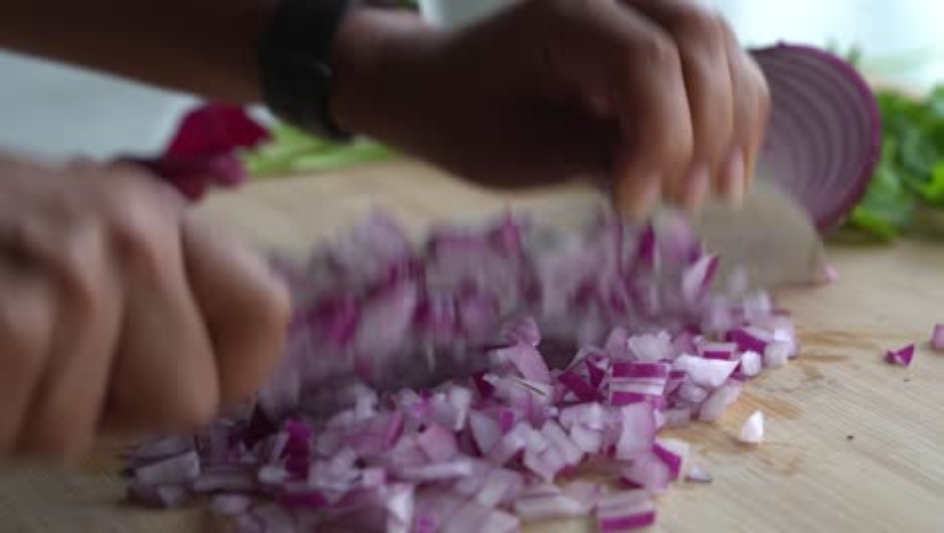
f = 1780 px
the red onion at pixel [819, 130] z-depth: 74 cm
